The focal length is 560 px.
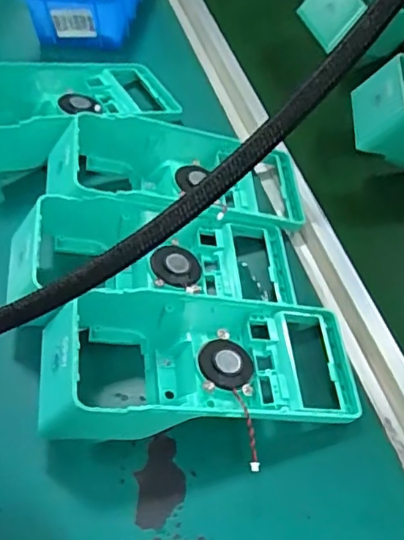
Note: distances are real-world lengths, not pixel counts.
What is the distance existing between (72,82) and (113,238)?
0.590 ft

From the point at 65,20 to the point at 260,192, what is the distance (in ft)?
0.835

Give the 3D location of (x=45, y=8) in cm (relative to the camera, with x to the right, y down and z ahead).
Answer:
(-14.4, -23.3, 56.0)

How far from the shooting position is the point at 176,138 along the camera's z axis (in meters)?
0.455

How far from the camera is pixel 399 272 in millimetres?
433

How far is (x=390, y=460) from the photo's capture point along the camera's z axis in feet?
1.061

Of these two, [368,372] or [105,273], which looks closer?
[105,273]

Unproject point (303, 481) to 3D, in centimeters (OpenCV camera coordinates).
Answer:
(5.9, 12.3, 31.2)

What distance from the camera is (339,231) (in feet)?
1.496

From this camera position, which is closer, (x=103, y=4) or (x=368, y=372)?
(x=368, y=372)

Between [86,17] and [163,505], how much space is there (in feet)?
1.481

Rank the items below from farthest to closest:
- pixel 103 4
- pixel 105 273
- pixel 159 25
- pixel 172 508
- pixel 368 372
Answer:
pixel 159 25, pixel 103 4, pixel 368 372, pixel 172 508, pixel 105 273

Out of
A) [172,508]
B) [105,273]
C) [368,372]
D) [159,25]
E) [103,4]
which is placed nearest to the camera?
[105,273]

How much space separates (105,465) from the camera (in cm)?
31.9

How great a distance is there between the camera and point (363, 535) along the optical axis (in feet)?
0.963

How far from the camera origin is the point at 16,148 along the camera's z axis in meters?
0.450

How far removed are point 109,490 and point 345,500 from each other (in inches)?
5.36

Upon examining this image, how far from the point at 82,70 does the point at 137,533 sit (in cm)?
39.3

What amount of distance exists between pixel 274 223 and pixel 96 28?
11.38 inches

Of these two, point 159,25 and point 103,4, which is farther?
point 159,25

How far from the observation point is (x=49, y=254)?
41.3 cm

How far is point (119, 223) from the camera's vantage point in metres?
0.405

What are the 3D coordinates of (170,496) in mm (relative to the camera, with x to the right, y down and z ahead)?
(-18, 130, 307)
